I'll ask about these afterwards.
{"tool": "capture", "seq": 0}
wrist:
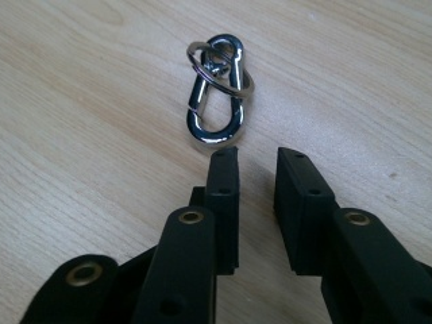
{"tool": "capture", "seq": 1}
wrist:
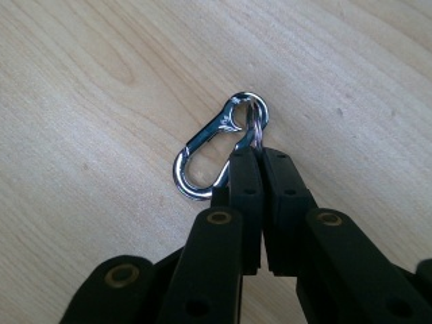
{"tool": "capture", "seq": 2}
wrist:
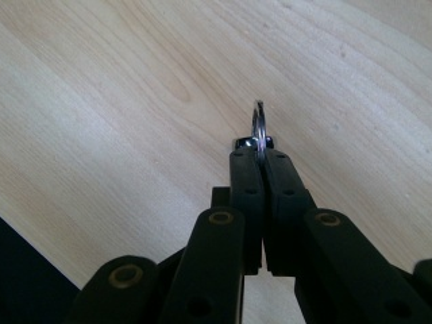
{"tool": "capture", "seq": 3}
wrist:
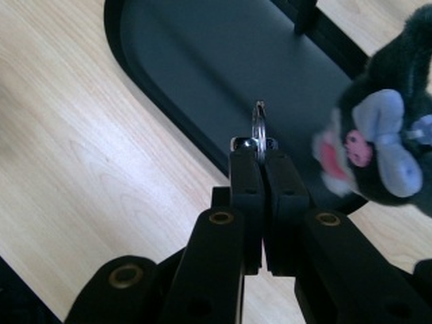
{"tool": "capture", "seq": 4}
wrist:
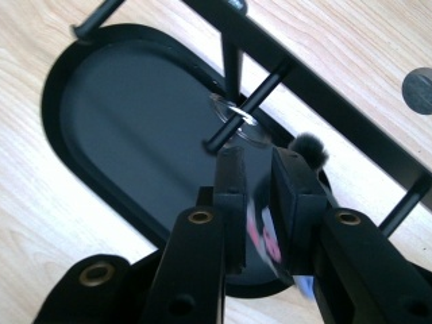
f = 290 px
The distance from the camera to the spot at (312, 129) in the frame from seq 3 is 26 centimeters.
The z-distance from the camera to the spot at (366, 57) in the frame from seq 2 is 16 centimeters.
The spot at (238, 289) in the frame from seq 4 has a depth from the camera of 28 centimeters.
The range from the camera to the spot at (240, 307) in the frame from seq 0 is 10 centimeters.
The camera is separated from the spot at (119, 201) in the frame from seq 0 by 11 centimeters.
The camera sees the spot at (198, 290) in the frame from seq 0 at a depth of 5 centimeters.
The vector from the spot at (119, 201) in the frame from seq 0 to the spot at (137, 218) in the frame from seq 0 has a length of 1 centimeter.
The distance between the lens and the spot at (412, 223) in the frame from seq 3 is 26 centimeters.
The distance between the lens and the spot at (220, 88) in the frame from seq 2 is 17 centimeters.
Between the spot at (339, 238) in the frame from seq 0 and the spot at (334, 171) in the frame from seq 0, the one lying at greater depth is the spot at (334, 171) in the frame from seq 0.
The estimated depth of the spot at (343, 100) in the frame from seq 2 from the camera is 16 centimeters.
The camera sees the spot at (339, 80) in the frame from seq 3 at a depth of 26 centimeters.
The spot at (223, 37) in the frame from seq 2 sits 17 centimeters from the camera.
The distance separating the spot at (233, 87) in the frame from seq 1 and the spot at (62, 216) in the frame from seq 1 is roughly 9 centimeters.
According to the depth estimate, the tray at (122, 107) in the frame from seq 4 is 30 centimeters from the camera.
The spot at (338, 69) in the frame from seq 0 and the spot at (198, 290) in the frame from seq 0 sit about 11 centimeters from each other.
